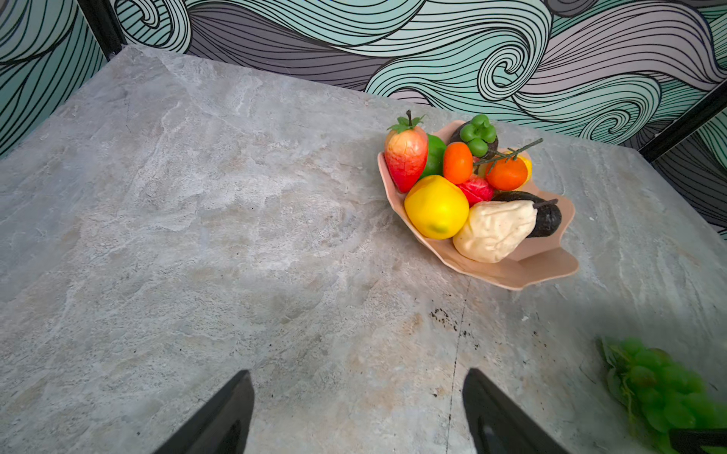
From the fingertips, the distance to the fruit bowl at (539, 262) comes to 29 cm.
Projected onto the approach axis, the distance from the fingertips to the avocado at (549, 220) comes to 20 cm.
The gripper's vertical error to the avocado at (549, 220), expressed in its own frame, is 3 cm down.
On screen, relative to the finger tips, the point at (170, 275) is higher.
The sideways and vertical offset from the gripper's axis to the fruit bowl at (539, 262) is 21 cm to the right and 7 cm down.
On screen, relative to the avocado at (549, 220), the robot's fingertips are lower.
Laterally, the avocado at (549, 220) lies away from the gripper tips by 22 cm to the right.
